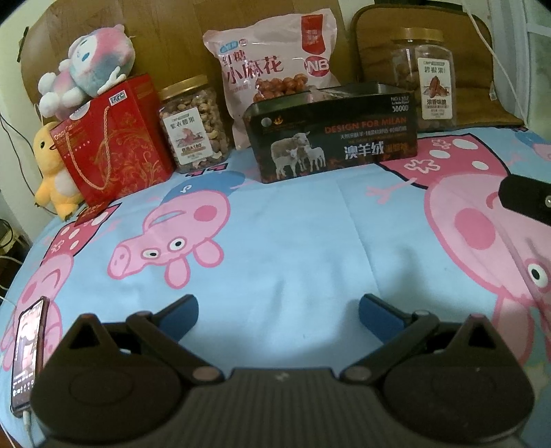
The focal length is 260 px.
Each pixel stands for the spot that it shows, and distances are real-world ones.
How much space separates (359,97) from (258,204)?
6.31 inches

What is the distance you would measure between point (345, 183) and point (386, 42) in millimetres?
358

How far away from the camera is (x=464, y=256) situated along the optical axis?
0.16m

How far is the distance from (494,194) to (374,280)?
174mm

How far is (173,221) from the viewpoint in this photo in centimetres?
28.2

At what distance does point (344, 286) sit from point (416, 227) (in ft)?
0.27

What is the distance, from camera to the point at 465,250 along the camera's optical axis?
0.16 metres

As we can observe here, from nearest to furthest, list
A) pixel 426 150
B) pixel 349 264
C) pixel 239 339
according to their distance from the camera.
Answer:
1. pixel 239 339
2. pixel 349 264
3. pixel 426 150

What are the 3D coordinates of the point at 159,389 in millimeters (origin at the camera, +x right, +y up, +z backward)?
(-30, -38, -50)

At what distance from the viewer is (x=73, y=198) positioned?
1.364 ft

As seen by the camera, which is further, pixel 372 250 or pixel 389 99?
pixel 389 99

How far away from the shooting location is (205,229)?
0.836ft

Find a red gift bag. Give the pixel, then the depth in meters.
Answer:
(114, 138), 0.338 meters

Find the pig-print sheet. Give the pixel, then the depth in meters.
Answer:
(293, 248), 0.206 meters

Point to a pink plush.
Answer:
(86, 69)

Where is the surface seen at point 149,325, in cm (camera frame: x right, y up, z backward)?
(-4.7, -3.2, -7.9)

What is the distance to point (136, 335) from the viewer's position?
73 millimetres

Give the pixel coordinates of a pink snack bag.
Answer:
[276,69]

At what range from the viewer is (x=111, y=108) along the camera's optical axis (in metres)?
0.31

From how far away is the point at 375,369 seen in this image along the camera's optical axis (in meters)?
0.06

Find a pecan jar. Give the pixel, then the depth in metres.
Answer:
[425, 79], 0.277 metres

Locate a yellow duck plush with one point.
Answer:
(52, 169)

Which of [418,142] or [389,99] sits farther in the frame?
[418,142]
